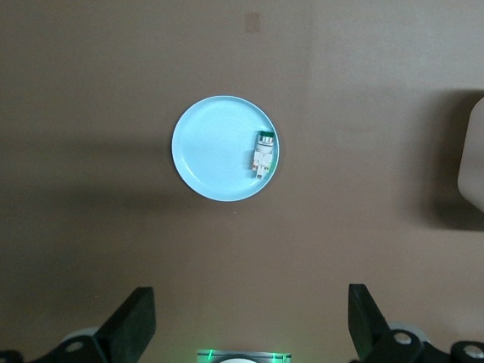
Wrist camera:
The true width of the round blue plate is 184mm.
